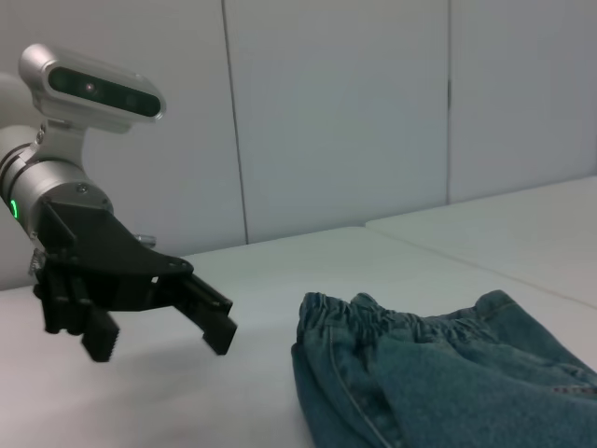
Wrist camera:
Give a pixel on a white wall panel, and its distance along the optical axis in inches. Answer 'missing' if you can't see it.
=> (336, 112), 34.4 in
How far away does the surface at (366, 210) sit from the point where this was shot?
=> 37.0 in
